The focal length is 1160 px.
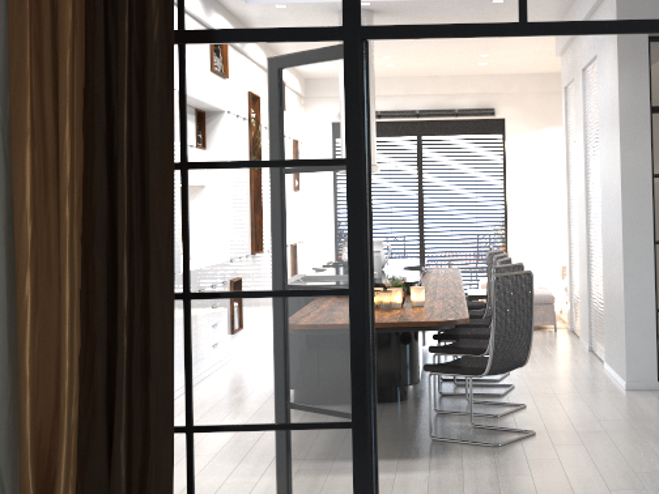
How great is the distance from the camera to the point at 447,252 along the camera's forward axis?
56.6 ft

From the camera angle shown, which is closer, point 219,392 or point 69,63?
point 69,63

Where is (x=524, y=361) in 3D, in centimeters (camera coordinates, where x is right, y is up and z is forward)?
(121, -71, 716)

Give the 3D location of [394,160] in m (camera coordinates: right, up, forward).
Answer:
(0.98, 1.31, 17.47)

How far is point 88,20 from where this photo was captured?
438cm

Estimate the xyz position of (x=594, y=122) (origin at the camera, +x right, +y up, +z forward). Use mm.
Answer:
(2385, 1125, 10252)

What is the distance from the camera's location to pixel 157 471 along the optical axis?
426 cm

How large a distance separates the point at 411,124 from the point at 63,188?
13.1 m

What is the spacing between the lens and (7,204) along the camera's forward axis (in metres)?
4.45

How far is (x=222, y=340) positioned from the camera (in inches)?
184

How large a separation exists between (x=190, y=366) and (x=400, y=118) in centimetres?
1269

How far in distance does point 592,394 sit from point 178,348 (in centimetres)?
465

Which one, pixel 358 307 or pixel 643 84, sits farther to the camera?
pixel 643 84

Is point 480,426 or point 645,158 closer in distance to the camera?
point 480,426

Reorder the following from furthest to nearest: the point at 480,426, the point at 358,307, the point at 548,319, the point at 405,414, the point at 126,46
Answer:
the point at 548,319 > the point at 405,414 > the point at 480,426 > the point at 358,307 > the point at 126,46

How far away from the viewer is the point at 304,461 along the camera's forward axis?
465cm

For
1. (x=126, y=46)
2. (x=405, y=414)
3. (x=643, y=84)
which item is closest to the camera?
(x=126, y=46)

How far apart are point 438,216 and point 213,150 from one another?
1296 cm

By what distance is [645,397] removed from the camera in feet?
27.1

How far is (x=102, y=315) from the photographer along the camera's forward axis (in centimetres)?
437

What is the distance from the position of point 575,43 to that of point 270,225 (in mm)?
7407

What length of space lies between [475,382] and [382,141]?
840 centimetres

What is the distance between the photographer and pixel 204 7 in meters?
4.63
